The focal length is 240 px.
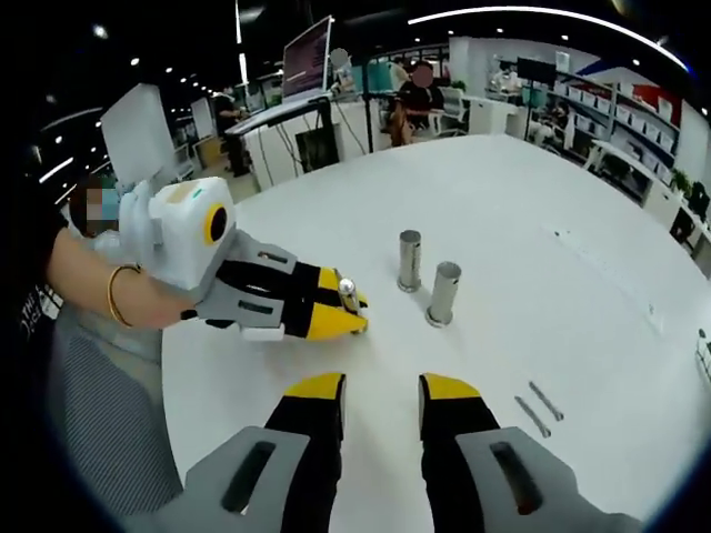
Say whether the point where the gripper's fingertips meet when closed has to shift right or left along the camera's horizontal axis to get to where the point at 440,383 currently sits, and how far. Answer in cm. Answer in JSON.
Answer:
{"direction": "right", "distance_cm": 2.6}

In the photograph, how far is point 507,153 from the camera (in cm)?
55.9

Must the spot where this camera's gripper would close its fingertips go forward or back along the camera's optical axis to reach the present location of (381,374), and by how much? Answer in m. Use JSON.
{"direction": "forward", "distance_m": 0.059}

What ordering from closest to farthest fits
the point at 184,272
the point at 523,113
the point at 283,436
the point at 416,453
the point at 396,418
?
the point at 283,436 < the point at 184,272 < the point at 416,453 < the point at 396,418 < the point at 523,113

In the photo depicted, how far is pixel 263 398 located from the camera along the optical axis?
0.173 meters

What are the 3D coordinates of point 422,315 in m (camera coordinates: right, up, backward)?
(0.051, -0.044, -0.222)

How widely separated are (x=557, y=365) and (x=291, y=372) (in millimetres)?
251

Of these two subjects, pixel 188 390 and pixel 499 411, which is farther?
pixel 188 390

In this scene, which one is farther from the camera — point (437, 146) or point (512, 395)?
point (437, 146)

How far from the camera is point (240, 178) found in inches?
110.55

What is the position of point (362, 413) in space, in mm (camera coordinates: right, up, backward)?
(-6, -113, -162)

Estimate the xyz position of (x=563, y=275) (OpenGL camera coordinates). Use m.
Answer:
(0.252, -0.007, -0.230)

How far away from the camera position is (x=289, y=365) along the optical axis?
0.196 meters

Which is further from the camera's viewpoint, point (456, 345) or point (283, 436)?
point (456, 345)

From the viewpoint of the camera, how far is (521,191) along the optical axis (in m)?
0.385

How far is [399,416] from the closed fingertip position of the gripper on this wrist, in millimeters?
63

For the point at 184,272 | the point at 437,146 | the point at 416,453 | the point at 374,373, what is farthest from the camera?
the point at 437,146

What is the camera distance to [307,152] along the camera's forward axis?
2.045 meters

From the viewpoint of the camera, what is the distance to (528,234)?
0.291m

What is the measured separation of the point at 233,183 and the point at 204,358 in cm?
328.0

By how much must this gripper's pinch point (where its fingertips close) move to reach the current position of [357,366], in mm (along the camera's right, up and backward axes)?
(-15, -22, -67)

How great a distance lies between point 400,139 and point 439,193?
1.874 metres

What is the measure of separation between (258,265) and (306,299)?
4.8cm

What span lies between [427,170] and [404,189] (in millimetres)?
109

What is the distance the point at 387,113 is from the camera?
1954 mm

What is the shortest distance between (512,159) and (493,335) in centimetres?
58.3

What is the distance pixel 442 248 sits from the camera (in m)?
0.287
